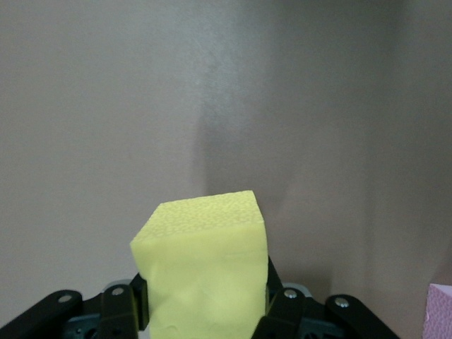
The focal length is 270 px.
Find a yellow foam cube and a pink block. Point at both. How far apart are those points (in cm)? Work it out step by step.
Yellow foam cube: at (200, 252), depth ≈ 11.8 cm
Pink block: at (438, 314), depth ≈ 21.7 cm
Difference across the image ≈ 19.6 cm
Depth difference = 21.7 - 11.8 = 9.9 cm
Straight-line distance = √(difference across the image² + depth difference²) = √(19.6² + 9.9²) = 22.0 cm
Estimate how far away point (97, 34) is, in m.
0.235
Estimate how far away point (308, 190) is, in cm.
23.1
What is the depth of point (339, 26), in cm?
22.7
